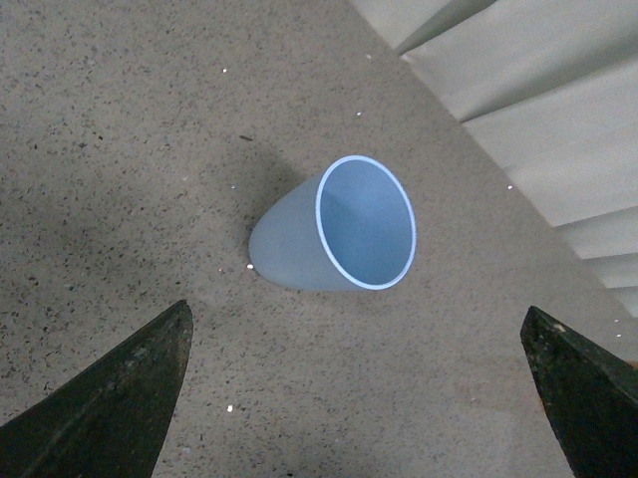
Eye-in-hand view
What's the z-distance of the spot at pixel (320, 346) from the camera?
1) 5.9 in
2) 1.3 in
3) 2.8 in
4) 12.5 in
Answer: 4
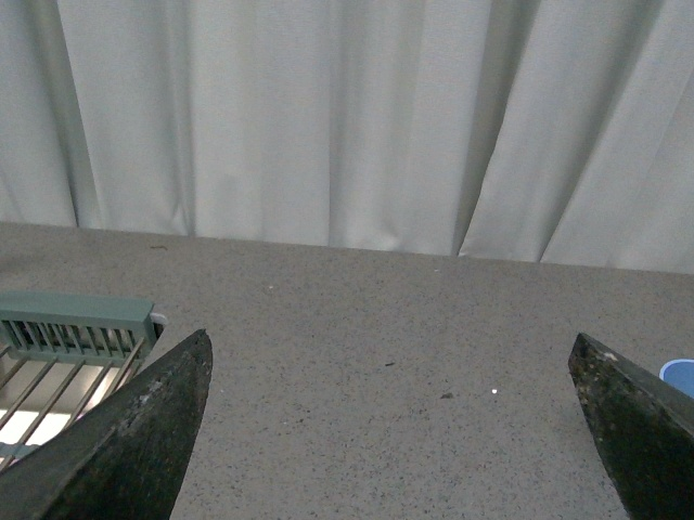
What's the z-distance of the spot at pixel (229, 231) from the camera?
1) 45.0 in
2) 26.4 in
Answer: 2
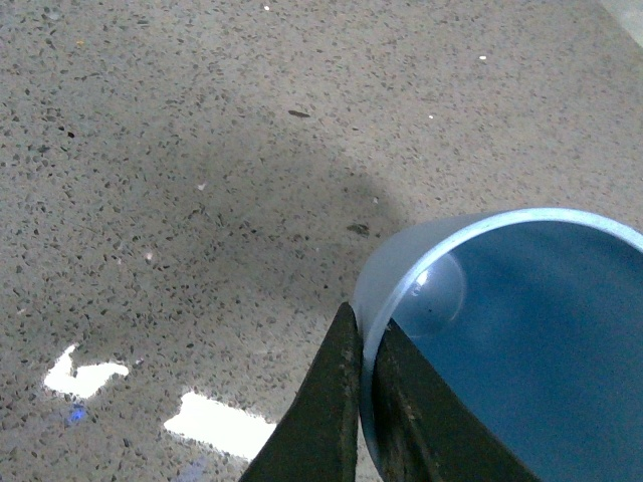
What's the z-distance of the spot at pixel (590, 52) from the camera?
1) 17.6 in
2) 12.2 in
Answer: 2
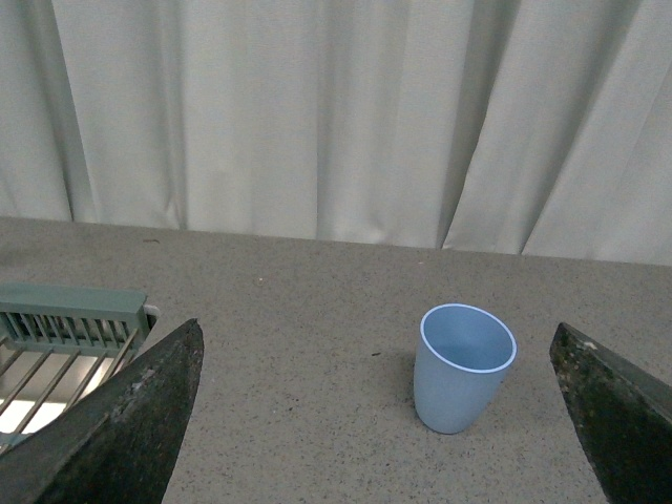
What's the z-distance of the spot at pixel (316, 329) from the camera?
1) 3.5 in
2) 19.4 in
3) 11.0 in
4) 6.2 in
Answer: 2
